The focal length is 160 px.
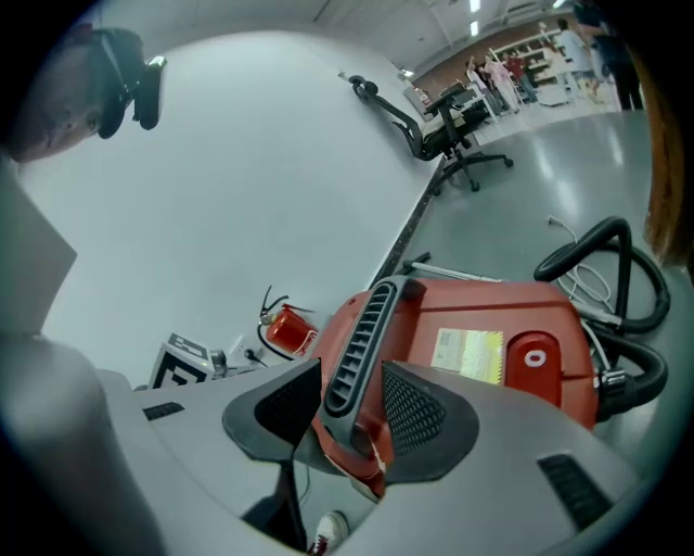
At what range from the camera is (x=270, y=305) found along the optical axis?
0.512 m

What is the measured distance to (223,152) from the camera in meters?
0.459

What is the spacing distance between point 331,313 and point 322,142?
871 mm

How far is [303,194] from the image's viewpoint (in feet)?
2.152

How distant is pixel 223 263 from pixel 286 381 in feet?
1.923

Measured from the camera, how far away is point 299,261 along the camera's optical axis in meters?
0.646

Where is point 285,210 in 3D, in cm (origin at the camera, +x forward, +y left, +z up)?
(61.4, 25.7, 27.8)

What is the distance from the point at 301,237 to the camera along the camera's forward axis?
0.654m

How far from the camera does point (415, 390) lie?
68mm

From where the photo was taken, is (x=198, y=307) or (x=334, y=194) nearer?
(x=198, y=307)

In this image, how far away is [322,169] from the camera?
0.710 metres

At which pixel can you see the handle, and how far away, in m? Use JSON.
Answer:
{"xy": [357, 349], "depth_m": 0.099}

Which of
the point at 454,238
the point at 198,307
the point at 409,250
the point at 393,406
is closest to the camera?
the point at 393,406

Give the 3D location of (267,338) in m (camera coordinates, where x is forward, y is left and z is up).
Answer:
(0.493, 0.270, -0.198)

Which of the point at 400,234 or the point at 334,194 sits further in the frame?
the point at 400,234

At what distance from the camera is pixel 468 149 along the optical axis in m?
1.034

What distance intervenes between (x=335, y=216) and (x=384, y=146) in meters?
0.779

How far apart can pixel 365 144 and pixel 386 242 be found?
0.664 meters
